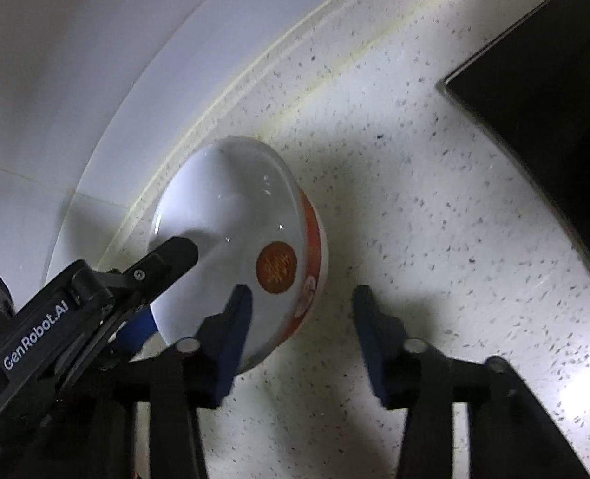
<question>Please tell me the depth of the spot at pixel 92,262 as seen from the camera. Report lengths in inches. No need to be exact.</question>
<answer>Approximately 9 in.</answer>
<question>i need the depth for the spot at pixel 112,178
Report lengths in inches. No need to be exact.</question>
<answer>Approximately 7 in.</answer>
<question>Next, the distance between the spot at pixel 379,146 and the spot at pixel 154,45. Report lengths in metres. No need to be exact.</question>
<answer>Approximately 0.13 m.</answer>
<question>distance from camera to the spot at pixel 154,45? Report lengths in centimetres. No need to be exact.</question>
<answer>Approximately 11 cm.</answer>
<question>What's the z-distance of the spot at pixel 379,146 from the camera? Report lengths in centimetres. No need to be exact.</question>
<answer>Approximately 14 cm.</answer>
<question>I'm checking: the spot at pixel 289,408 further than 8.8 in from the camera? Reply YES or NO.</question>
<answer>NO.</answer>
